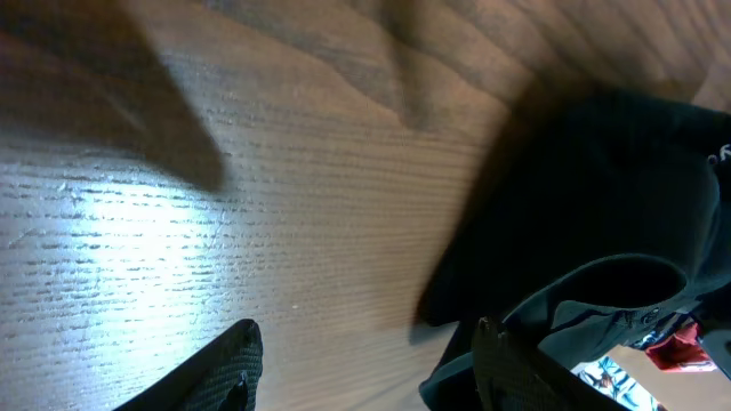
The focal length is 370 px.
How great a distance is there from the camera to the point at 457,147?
0.146 m

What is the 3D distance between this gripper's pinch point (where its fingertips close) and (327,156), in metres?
0.055

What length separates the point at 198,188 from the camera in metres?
0.101

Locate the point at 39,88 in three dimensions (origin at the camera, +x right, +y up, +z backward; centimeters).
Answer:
(-6.5, 2.3, -7.2)

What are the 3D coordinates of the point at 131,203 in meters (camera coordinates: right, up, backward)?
(-0.061, 0.001, -0.094)

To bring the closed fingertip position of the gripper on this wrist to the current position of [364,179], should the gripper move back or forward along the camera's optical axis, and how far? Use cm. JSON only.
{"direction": "forward", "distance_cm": 3.6}

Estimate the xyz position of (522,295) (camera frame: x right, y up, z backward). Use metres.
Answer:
(0.067, -0.039, -0.161)

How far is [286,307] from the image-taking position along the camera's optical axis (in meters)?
0.151

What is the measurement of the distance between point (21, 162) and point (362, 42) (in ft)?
0.272

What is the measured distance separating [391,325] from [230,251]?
0.117 m

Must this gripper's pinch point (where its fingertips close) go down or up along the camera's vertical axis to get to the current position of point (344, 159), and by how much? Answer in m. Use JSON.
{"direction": "up", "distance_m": 0.049}

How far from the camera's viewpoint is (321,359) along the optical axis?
0.623 ft

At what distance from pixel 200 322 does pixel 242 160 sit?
0.066 meters

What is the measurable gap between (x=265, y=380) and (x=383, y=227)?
0.096m

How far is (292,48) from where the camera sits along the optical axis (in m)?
0.092

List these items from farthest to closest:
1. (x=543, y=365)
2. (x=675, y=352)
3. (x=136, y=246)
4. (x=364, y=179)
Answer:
(x=675, y=352), (x=364, y=179), (x=136, y=246), (x=543, y=365)

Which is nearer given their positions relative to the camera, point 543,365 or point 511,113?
point 543,365

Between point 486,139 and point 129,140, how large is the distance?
124 mm

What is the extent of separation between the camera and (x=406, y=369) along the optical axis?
0.258 meters

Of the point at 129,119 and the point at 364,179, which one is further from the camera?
the point at 364,179

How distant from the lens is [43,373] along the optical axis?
11.1cm

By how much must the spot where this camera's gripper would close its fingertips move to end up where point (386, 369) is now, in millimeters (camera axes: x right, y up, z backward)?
(12, -73, -146)

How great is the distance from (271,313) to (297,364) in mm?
49

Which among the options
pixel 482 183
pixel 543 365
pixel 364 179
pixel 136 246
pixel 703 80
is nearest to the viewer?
pixel 543 365

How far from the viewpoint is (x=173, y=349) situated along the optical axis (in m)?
0.132

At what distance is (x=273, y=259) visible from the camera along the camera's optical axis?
5.17 inches

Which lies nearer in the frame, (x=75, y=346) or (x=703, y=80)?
(x=75, y=346)
